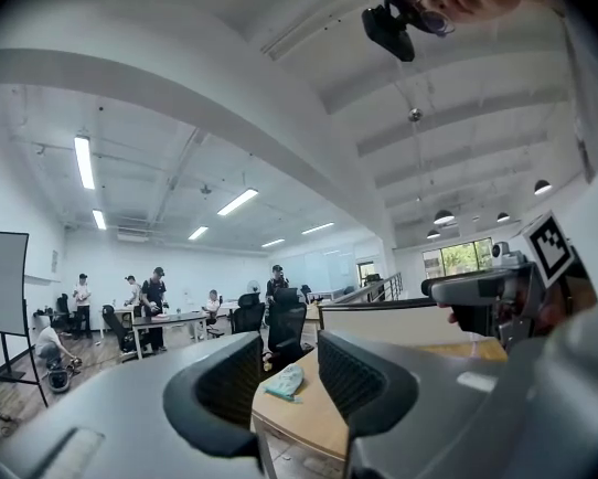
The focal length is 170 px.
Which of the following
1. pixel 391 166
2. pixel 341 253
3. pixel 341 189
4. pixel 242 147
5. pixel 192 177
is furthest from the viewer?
pixel 341 253

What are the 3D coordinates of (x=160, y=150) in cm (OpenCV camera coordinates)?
(-233.9, -158.1, 218.9)

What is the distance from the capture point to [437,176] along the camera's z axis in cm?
401.6

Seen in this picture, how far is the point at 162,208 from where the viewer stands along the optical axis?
3.78m

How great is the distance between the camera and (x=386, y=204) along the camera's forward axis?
5.60 metres

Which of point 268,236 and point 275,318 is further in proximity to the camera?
point 268,236

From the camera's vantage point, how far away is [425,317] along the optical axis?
31.91 inches

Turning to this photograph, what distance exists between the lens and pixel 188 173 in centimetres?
311.1

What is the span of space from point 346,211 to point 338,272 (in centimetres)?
391.8

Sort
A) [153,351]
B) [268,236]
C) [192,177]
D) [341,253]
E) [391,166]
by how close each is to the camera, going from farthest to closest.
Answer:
1. [268,236]
2. [341,253]
3. [391,166]
4. [192,177]
5. [153,351]

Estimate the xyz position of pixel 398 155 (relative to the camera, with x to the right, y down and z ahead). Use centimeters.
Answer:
(236.9, -204.2, 347.6)

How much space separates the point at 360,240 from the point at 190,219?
6059mm

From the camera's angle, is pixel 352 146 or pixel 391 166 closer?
pixel 352 146

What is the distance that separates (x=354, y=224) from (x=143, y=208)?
271.47 inches

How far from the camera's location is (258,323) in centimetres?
190.6

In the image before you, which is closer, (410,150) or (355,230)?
(410,150)

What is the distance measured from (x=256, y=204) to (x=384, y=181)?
12.605 ft

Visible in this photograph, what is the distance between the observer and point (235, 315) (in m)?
1.62

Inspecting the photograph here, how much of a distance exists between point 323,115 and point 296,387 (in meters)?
2.96

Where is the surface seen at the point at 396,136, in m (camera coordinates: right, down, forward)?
(2.014, -2.163, 2.933)

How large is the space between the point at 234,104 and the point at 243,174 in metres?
2.99

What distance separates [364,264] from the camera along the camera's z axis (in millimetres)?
5868

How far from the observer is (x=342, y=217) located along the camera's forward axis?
6.45 meters
